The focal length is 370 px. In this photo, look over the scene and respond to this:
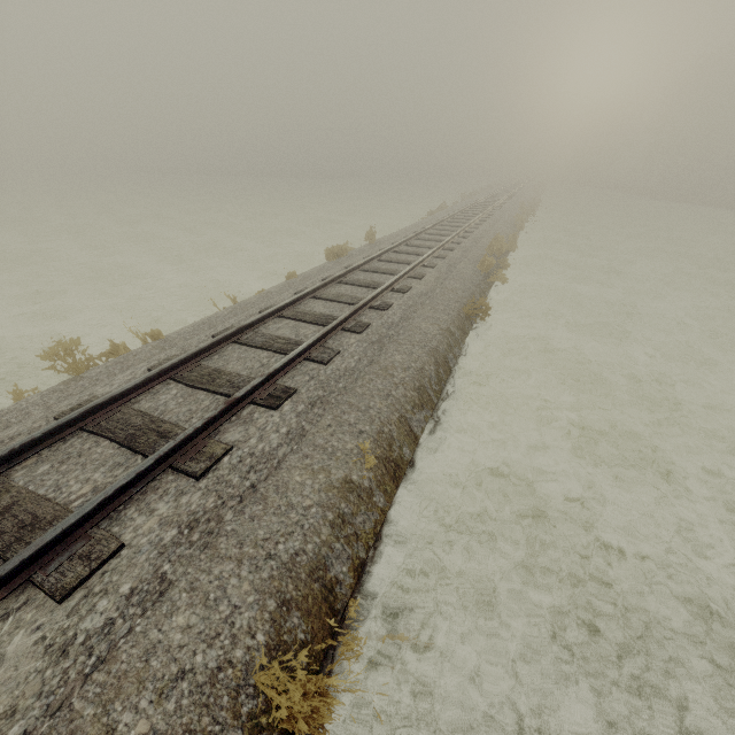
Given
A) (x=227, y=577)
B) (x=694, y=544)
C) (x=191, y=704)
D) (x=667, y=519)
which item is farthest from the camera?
(x=667, y=519)

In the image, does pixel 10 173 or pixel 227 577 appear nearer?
pixel 227 577

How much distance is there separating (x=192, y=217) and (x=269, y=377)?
2684cm

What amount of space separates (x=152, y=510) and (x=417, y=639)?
9.79 feet

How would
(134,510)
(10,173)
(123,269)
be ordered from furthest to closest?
(10,173)
(123,269)
(134,510)

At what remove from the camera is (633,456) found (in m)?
6.34

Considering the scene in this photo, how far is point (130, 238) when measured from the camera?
2050 cm

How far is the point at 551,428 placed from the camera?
6.97 metres

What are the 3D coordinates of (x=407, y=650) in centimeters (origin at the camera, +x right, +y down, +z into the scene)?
(39, 280, 363)

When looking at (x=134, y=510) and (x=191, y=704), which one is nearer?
(x=191, y=704)

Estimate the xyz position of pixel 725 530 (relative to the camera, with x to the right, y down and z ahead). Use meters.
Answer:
(4.92, 2.24, 5.05)

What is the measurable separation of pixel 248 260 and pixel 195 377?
1312 cm

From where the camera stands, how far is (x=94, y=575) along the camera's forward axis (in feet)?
10.2

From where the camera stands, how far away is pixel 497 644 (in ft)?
12.3

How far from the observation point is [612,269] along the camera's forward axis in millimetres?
17375

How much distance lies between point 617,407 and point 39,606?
30.1 feet

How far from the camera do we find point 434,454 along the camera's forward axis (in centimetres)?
589

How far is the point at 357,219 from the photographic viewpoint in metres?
28.9

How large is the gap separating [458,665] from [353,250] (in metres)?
13.6

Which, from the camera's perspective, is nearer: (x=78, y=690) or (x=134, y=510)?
(x=78, y=690)
